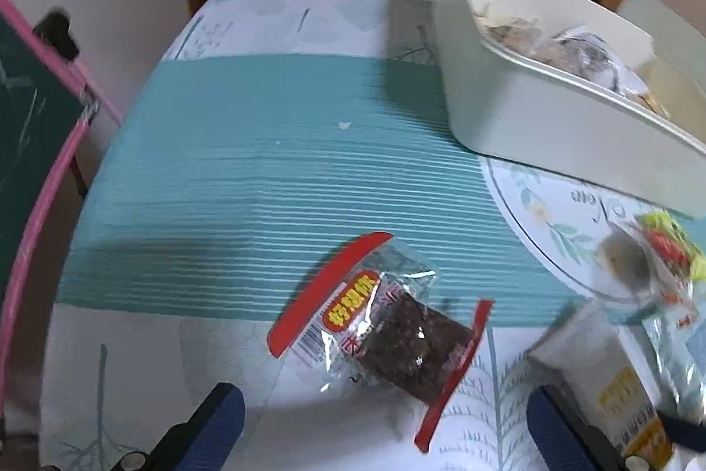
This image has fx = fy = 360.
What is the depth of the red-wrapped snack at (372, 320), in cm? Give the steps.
Real size ≈ 8.0 cm
Edges: (311, 281), (461, 378)
Size in pixels = sqrt((461 - 311)^2 + (378 - 281)^2) = 179 px
Depth = focal length * real size / size in pixels = 360 * 8.0 / 179 = 16.1 cm
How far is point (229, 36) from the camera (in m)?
0.253
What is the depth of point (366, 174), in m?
0.208
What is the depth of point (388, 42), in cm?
27.2
